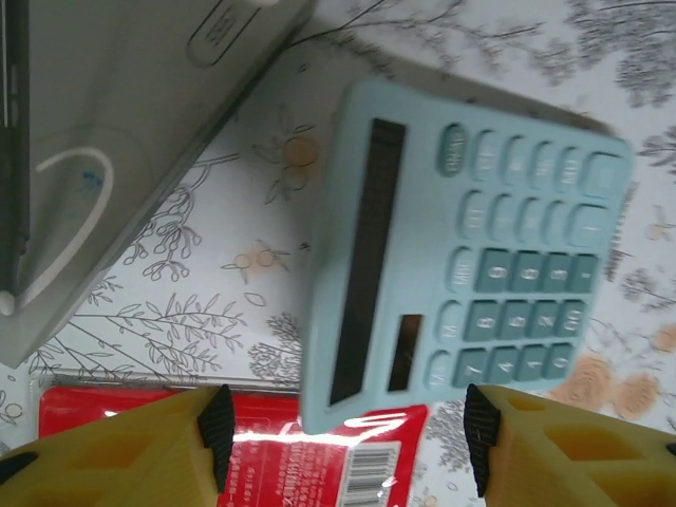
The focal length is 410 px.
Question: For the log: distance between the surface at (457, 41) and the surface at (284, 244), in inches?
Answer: approx 4.1 inches

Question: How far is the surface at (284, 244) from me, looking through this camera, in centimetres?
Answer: I'd estimate 16.4 centimetres.

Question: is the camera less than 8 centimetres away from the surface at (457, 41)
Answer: No.

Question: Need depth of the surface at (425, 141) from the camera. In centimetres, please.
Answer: Maybe 13.6 centimetres.

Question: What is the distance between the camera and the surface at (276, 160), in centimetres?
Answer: Depth: 15.5 centimetres.

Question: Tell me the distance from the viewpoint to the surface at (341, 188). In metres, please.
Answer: Its depth is about 0.120 metres.

